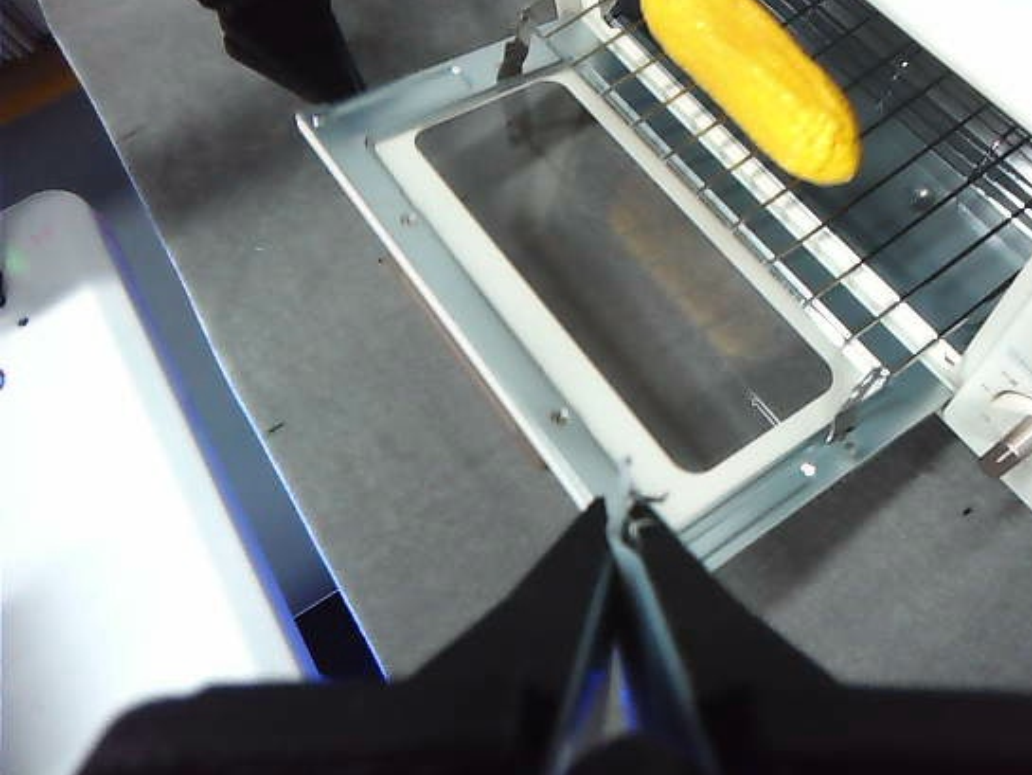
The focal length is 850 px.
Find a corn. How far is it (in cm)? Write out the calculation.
Location: (748, 61)
Endpoints: (715, 103), (790, 34)
Span in the image = sqrt((790 - 715)^2 + (103 - 34)^2) = 102 px
Actual span: about 4.1 cm
Depth = focal length * actual span / span in the image = 850 * 4.1 / 102 = 34.2 cm
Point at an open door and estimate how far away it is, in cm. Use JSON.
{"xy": [474, 309], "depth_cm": 34.6}
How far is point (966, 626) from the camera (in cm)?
36.8
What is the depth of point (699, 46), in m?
0.364
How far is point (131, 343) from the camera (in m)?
0.447
